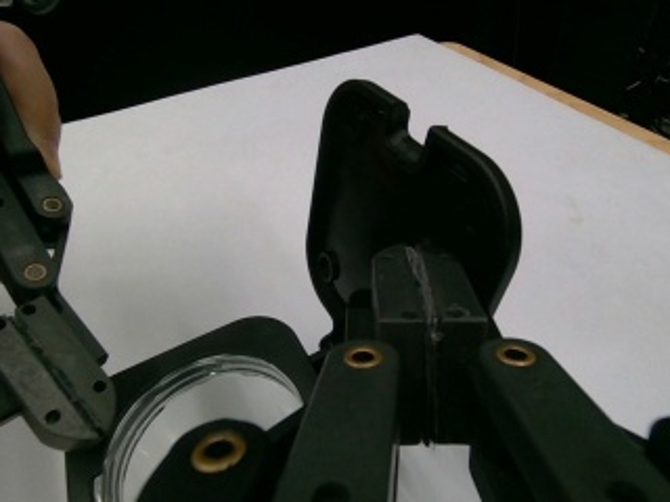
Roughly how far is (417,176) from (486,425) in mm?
54

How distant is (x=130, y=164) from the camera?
39.4 cm

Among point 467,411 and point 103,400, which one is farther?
point 103,400

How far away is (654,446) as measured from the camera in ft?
0.17

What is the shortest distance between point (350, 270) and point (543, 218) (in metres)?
0.20

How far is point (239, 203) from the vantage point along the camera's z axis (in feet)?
1.13

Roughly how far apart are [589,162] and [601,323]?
16.0 centimetres

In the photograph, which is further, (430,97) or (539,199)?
(430,97)

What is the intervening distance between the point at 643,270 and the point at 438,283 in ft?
0.79

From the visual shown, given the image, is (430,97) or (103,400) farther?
(430,97)

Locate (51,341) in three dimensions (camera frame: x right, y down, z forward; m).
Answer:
(-0.079, 0.025, 0.134)

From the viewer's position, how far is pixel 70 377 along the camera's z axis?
0.13m

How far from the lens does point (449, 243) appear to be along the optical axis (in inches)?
3.79

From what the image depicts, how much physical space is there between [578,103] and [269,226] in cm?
31.5

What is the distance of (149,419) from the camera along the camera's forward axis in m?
0.15

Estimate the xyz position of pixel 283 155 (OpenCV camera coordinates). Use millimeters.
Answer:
(-42, -80, 387)

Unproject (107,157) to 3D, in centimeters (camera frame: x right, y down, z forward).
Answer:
(-19.2, -8.0, 40.5)

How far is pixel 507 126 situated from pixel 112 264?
329 millimetres

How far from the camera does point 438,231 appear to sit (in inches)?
3.89

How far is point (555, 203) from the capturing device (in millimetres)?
309

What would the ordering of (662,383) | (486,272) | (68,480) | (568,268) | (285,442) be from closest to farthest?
1. (285,442)
2. (486,272)
3. (68,480)
4. (662,383)
5. (568,268)

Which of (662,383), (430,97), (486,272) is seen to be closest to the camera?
(486,272)

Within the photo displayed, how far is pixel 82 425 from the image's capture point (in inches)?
5.00
